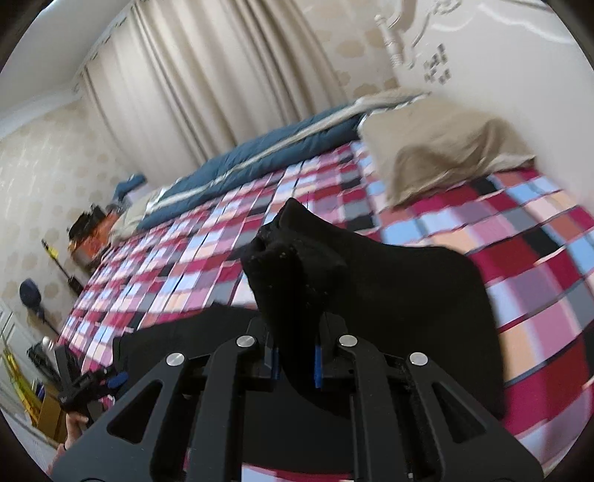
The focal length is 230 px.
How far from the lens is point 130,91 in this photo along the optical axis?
1.25 meters

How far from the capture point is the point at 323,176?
0.68 metres

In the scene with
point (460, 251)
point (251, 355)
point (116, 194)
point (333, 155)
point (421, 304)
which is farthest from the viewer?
point (116, 194)

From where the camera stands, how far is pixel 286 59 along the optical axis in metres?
1.18

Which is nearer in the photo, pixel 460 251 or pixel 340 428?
pixel 340 428

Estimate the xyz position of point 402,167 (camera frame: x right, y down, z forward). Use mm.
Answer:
(198, -134, 384)

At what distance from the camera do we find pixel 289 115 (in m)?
1.44

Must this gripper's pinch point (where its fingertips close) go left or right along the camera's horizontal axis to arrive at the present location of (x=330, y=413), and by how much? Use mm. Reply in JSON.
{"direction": "right", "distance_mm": 31}

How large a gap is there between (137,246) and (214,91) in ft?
4.02

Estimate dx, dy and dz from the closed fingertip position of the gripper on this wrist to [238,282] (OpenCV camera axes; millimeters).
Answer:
(-113, 47, 290)

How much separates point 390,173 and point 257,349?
0.41 m

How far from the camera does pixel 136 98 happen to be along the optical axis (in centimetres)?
129.5

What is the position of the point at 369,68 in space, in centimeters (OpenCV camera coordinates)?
(47.0, -111.9, 113.0)

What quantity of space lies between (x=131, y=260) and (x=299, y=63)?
1533 mm

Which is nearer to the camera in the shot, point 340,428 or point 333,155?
point 340,428

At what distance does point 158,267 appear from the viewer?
0.63 metres

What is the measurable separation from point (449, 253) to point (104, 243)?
226.5 cm

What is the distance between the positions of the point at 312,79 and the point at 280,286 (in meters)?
1.63

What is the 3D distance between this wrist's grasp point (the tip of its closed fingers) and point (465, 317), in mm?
190

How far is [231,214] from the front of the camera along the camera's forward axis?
2.348 feet

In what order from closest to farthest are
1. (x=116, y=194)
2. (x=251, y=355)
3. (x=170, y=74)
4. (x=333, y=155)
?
(x=251, y=355) → (x=333, y=155) → (x=170, y=74) → (x=116, y=194)

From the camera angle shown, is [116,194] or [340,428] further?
[116,194]

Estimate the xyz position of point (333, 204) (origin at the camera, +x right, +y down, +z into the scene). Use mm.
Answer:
(83, -78, 518)

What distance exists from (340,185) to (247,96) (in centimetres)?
128.0

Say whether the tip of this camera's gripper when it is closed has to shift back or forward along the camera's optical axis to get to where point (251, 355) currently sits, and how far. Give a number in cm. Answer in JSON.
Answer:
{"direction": "back", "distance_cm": 5.6}

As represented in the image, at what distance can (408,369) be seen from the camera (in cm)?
6.1

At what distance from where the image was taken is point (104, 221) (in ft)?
5.10
